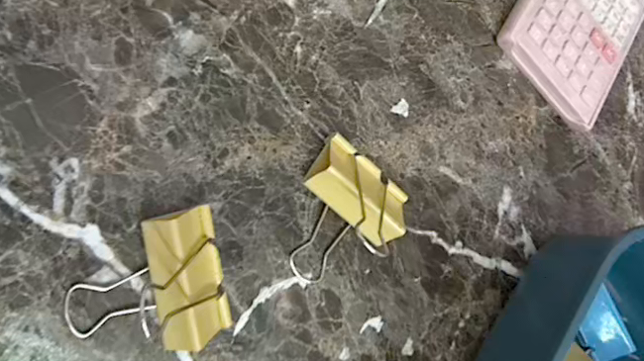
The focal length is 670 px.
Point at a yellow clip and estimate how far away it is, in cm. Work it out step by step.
Position in the image: (347, 182)
Endpoints: (319, 156), (404, 232)
Size in the image = sqrt((404 - 319)**2 + (232 - 156)**2) = 114 px
Real size ~ 5.2 cm
Distance = focal length * real size / size in the image = 670 * 5.2 / 114 = 30.6 cm
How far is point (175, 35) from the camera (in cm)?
28.4
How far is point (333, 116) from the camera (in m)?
0.321
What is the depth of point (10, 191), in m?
0.248
